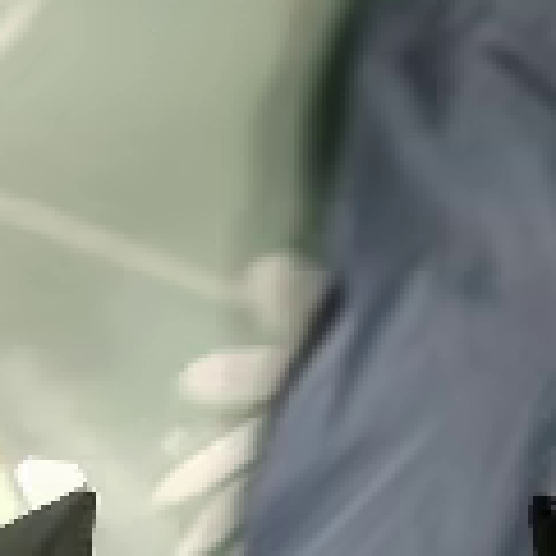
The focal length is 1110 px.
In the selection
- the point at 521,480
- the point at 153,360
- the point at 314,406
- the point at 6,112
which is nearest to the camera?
the point at 6,112

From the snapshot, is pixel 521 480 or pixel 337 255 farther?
pixel 521 480

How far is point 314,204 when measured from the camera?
0.695 ft

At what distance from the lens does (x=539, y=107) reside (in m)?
0.243

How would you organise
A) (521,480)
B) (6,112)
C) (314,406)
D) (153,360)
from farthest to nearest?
(521,480) > (314,406) > (153,360) > (6,112)

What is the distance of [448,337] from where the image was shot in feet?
0.889

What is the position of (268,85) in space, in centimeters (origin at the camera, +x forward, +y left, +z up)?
(18.8, 0.1, 3.2)

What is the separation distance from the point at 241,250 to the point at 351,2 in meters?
0.048

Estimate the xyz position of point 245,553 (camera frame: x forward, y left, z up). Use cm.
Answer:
(26.1, 0.8, -6.6)

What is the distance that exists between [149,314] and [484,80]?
0.084 metres

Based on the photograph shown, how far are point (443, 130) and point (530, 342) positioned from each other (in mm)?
97

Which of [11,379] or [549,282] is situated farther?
[549,282]

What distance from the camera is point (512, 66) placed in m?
0.228

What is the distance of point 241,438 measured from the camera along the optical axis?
0.236 m

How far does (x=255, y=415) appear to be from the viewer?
0.235 m

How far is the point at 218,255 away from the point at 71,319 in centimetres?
3.0

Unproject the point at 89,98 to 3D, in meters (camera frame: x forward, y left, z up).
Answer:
(0.167, 0.028, 0.026)

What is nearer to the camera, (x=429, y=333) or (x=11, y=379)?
(x=11, y=379)

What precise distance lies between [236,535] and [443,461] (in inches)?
2.99

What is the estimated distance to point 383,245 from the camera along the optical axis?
0.764ft

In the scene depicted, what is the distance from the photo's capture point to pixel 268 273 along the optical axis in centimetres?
21.4

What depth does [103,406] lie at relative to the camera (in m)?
0.203

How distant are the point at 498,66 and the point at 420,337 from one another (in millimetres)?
69
